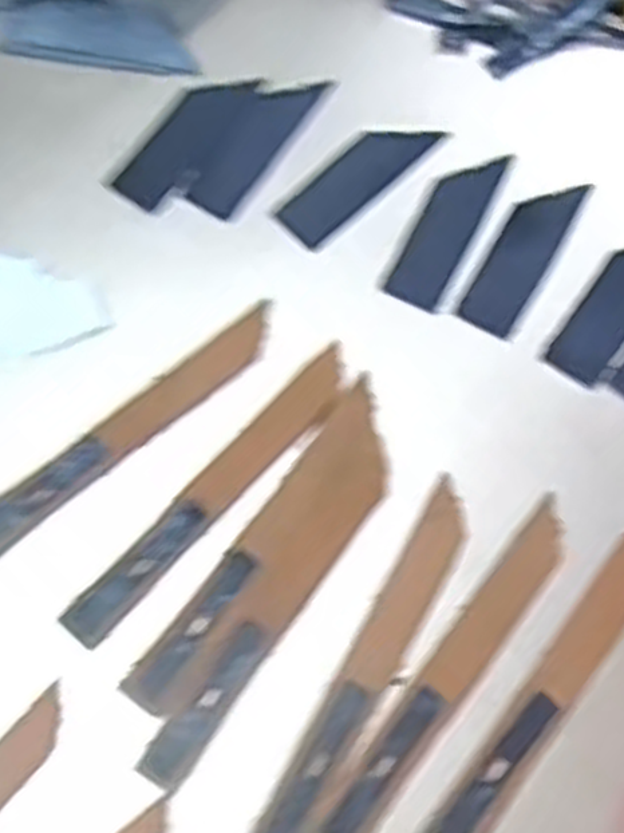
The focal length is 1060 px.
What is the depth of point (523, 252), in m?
0.372
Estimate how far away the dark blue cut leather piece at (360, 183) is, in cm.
38.4
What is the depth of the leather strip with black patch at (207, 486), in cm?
34.8
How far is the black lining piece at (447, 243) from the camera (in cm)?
37.7
